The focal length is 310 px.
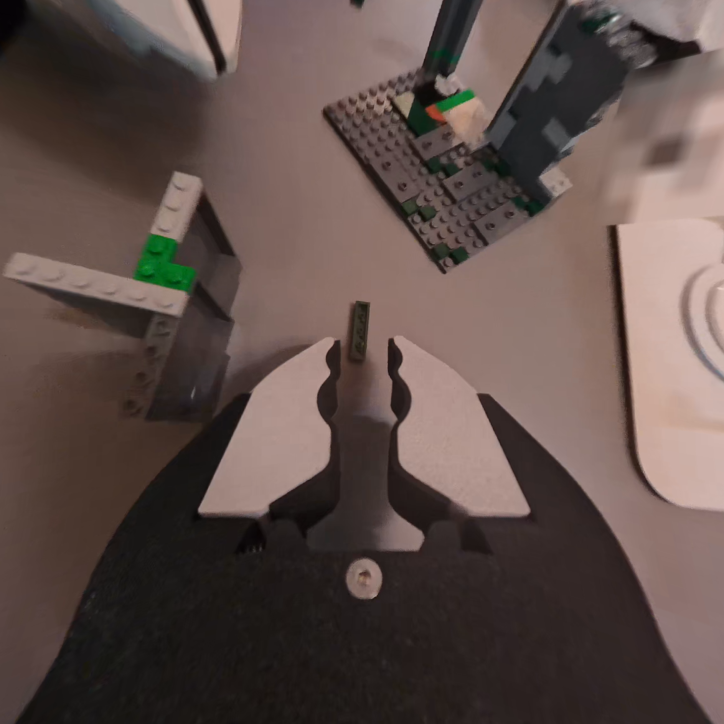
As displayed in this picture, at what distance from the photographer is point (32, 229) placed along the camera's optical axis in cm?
15.6

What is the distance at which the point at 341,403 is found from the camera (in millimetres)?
160

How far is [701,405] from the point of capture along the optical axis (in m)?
0.186

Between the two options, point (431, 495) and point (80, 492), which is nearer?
point (431, 495)

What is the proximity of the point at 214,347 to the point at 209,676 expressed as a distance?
122 mm

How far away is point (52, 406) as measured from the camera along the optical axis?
0.142m

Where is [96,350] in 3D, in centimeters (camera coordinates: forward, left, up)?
(14.9, 12.8, 0.5)

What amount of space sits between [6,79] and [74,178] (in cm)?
7.1

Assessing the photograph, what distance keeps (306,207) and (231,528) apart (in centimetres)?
17.1

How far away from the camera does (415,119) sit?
0.196 metres

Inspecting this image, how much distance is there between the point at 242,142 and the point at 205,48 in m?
0.106

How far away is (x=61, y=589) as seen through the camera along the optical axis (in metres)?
0.129

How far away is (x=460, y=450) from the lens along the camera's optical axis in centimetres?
7.6

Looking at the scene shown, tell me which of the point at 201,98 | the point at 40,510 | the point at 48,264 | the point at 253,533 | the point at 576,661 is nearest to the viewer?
the point at 576,661

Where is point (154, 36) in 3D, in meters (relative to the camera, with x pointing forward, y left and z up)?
(0.086, 0.057, 0.090)

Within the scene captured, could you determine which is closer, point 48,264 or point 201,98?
point 48,264

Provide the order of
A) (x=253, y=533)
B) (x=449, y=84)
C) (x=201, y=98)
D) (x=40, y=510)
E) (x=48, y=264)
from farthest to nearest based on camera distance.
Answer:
(x=449, y=84) > (x=201, y=98) > (x=40, y=510) > (x=48, y=264) > (x=253, y=533)

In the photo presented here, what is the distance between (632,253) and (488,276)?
4.06 inches

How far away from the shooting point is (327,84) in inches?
7.88

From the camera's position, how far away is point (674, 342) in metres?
0.192

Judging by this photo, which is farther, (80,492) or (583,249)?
(583,249)

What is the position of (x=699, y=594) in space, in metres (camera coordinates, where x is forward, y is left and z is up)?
(0.166, -0.182, -0.126)

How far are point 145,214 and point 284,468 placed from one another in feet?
0.560
